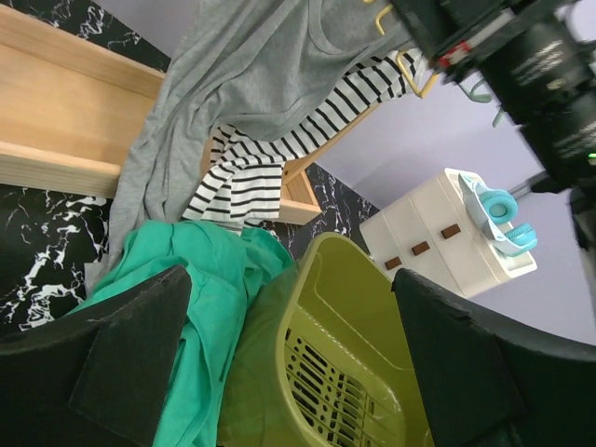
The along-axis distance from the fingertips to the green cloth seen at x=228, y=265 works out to 0.171m.
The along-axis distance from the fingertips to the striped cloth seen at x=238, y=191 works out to 0.321m.
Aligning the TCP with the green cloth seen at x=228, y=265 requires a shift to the left.
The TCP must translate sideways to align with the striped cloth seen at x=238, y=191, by 0.093m left.
